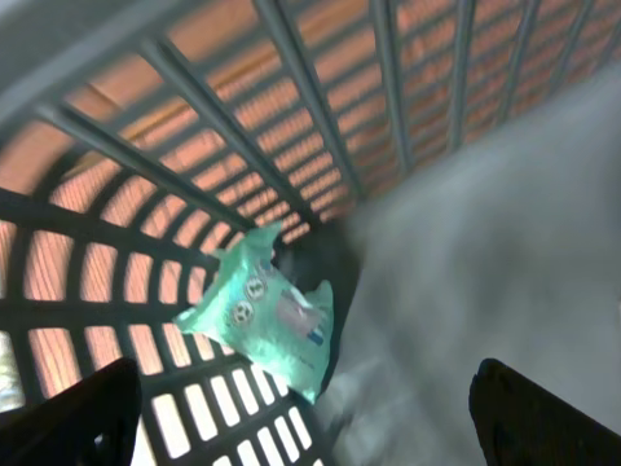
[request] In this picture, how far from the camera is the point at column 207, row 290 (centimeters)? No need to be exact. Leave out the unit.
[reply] 22
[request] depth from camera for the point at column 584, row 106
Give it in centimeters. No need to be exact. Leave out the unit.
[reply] 28
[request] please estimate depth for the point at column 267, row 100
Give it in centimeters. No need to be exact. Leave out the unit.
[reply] 17
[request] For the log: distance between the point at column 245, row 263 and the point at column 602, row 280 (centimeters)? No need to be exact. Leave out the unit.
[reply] 22
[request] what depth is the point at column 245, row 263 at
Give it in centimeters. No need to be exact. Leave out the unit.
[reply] 23
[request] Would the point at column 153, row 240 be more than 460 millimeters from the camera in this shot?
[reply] No.
